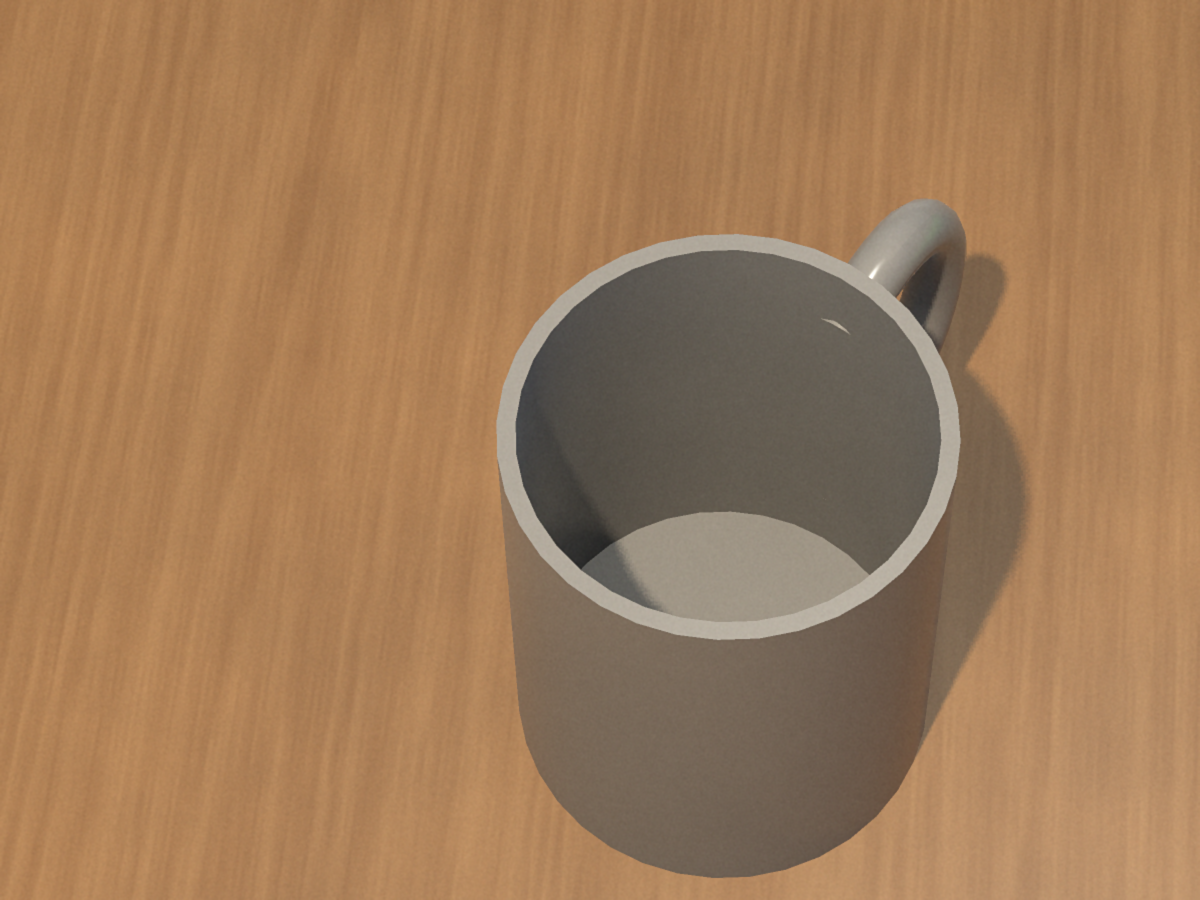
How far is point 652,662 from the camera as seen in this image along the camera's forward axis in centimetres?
61.2

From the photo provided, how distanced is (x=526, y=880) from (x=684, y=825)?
0.035 meters

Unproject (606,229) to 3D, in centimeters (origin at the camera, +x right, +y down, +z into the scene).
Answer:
(0.1, -4.2, 74.7)

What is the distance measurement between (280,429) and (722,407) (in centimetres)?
9.4

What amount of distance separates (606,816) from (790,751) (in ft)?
0.159

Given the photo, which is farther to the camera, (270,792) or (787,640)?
(270,792)

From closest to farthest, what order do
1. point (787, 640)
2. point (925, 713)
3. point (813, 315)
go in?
1. point (787, 640)
2. point (813, 315)
3. point (925, 713)

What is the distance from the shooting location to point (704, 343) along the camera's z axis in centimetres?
65.9

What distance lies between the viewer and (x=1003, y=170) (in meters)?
0.751

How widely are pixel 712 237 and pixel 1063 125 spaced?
0.143 metres

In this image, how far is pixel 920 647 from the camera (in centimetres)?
64.5

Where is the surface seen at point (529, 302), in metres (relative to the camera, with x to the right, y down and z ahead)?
(-0.013, -0.028, 0.739)

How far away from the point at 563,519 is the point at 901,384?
0.075m

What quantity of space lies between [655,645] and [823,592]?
0.338 feet

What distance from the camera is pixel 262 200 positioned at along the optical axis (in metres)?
0.751

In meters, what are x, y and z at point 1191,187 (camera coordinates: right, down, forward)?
(0.113, -0.050, 0.749)

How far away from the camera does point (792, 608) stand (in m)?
0.703

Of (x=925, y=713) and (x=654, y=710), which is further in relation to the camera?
(x=925, y=713)

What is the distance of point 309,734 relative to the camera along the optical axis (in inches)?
27.44

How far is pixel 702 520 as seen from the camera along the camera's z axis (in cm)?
71.2

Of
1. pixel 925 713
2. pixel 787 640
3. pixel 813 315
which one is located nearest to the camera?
pixel 787 640

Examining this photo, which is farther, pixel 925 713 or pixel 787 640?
pixel 925 713

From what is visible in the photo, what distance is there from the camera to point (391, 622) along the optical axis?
2.321 ft
